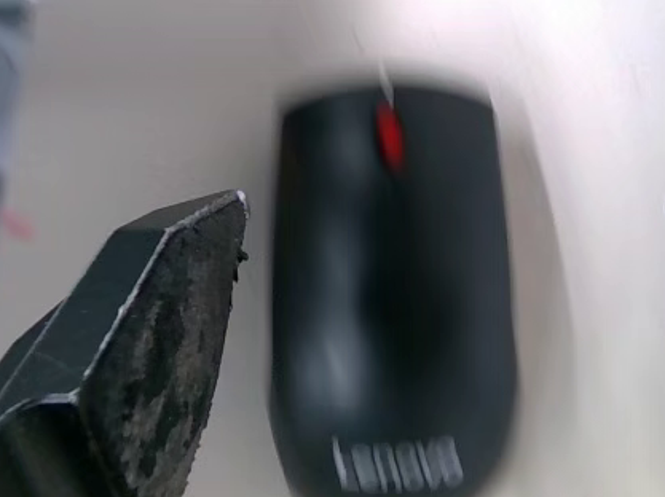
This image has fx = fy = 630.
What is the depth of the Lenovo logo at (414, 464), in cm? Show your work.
Real size ≈ 2.7 cm
Edges: (335, 466), (460, 464)
Size in the image = sqrt((460 - 335)^2 + (466 - 464)^2) = 125 px
Depth = focal length * real size / size in the image = 630 * 2.7 / 125 = 13.6 cm
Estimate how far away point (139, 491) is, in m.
0.064
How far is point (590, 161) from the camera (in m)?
0.182
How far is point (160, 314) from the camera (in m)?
0.068
